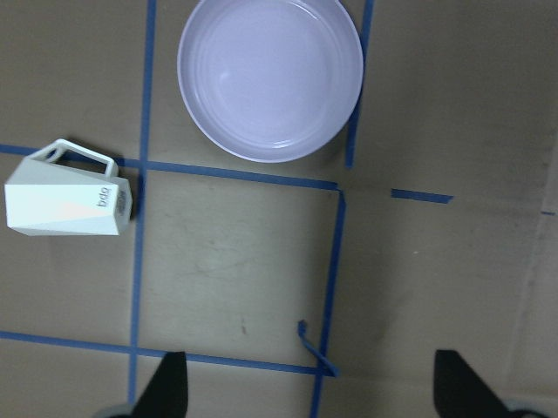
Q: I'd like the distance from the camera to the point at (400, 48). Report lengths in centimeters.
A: 45.0 cm
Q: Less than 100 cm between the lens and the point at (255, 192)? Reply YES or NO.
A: YES
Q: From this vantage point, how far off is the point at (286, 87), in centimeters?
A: 45.5 cm
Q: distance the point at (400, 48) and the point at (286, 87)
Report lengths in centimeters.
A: 13.4 cm
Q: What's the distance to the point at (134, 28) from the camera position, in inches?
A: 17.8 in
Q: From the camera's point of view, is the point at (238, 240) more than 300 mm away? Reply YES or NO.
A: YES
